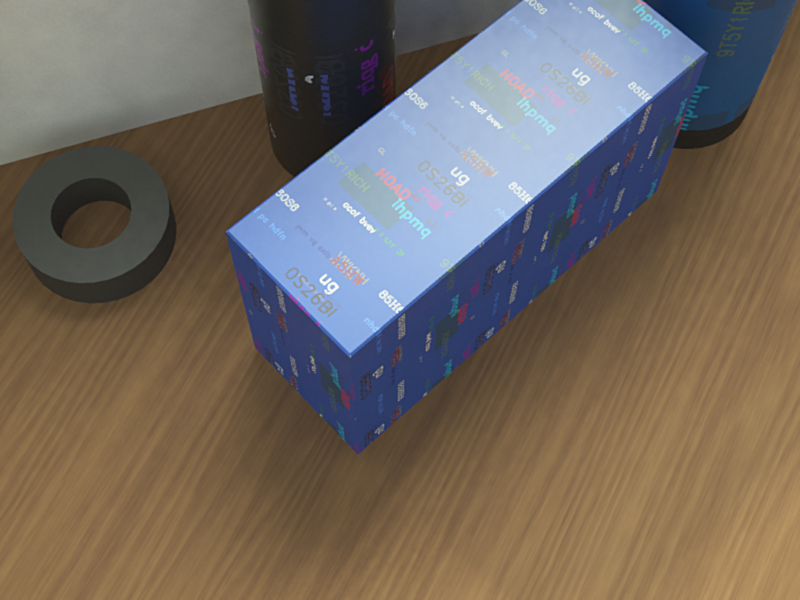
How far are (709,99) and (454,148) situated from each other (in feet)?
0.45

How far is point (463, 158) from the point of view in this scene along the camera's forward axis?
43.1 cm

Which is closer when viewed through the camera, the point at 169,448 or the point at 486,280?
the point at 486,280

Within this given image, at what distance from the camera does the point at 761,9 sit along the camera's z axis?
464 mm

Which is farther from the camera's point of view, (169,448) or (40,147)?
(40,147)

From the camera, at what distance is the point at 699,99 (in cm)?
51.5

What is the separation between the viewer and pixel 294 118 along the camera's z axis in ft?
1.61

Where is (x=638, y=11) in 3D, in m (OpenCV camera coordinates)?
(0.085, -0.102, 0.457)

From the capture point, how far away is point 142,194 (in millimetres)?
516

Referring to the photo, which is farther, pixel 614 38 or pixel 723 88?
pixel 723 88

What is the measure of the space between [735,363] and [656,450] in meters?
0.05

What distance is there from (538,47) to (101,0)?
16.2 cm

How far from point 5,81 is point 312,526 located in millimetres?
208

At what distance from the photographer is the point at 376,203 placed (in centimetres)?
42.4

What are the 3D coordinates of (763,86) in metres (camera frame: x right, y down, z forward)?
(0.158, -0.093, 0.562)

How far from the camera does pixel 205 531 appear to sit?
478 mm

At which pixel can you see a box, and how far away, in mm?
(461, 204), 424 mm

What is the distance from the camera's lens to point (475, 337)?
1.619 ft
